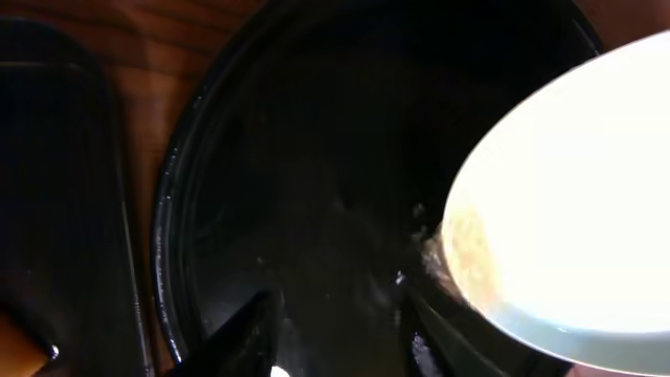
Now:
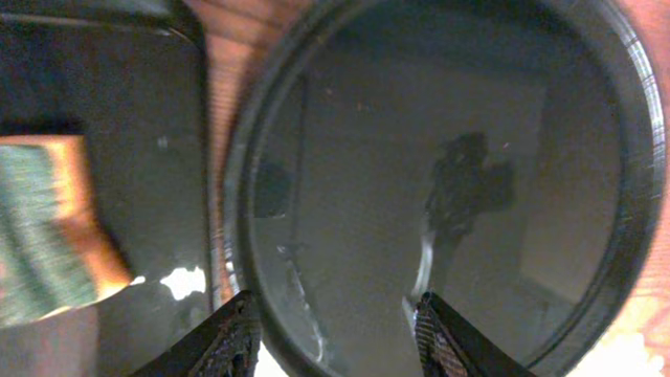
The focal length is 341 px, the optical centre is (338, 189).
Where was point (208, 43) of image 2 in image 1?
[124, 76]
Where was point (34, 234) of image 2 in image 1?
out of view
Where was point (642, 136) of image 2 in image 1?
hidden
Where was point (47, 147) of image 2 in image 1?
out of view
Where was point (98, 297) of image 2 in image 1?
out of view
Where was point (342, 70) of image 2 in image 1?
[285, 99]
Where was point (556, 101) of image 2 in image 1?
hidden
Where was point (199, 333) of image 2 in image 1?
on the gripper
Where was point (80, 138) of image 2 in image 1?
out of view
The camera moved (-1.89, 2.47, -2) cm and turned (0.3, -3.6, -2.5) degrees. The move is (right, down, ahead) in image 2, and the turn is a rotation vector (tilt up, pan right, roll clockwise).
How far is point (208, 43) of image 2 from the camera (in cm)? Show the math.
In image 1: (124, 76)
Lens distortion: small
Corrected for the turn = (124, 76) rotated by (-0.3, 3.6, 2.5) degrees = (158, 74)
Shift in x = 158 - 208 = -50 px
Pixels from centre = 158 - 338 = -180 px
Depth = (focal length × move right - pixels from centre × move ahead) / shift = (341 × (-1.89) - (-180) × (-2)) / (-50) = (-644.49 - 360) / (-50) = -1004.49 / (-50) = 20.1 cm
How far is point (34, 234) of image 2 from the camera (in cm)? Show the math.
In image 1: out of view, so can't triangulate
Depth ≈ 16.2 cm
